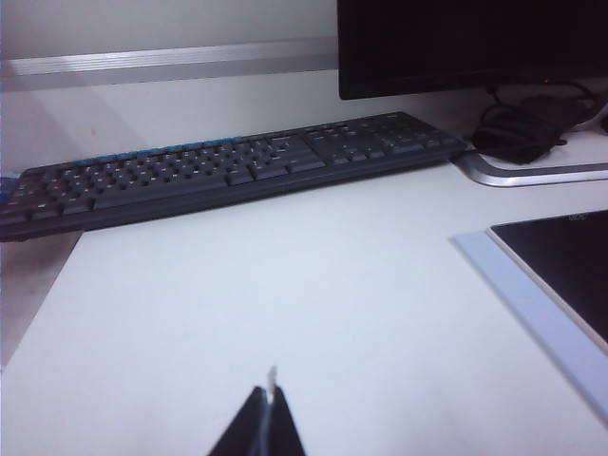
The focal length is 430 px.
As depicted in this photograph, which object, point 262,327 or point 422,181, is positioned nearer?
point 262,327

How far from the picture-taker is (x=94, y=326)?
10.18 inches

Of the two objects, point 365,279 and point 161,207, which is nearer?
point 365,279

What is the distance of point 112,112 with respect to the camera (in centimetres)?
50.5

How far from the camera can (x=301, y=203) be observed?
1.254 ft

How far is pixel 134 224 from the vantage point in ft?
1.19

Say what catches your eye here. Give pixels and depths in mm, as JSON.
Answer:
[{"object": "dark keyboard", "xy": [228, 172], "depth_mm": 391}]

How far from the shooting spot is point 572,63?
390 millimetres

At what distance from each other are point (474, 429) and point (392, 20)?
30.3cm

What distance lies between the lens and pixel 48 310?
27.3cm

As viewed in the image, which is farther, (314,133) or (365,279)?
(314,133)

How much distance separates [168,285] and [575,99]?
1.575 feet

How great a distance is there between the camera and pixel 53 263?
319 millimetres

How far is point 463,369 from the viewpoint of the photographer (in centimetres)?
22.0

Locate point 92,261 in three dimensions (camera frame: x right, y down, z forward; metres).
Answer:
(-0.161, 0.024, 0.318)

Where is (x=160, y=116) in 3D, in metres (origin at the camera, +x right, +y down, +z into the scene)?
(-0.180, -0.134, 0.513)

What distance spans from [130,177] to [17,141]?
23.3cm

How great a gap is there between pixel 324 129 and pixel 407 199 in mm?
141
